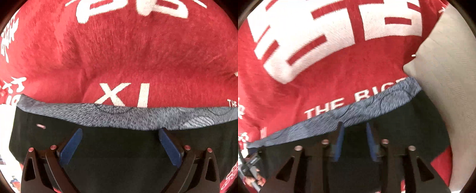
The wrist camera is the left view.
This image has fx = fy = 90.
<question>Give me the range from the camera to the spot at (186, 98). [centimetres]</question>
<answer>~14.4 centimetres</answer>
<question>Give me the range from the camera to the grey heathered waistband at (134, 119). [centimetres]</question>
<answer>~13.9 centimetres</answer>
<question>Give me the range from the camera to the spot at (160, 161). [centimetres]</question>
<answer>~10.2 centimetres</answer>
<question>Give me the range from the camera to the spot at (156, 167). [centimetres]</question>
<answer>~9.9 centimetres</answer>
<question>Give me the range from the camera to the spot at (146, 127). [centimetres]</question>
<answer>~13.1 centimetres</answer>
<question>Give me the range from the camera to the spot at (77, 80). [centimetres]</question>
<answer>~17.6 centimetres</answer>
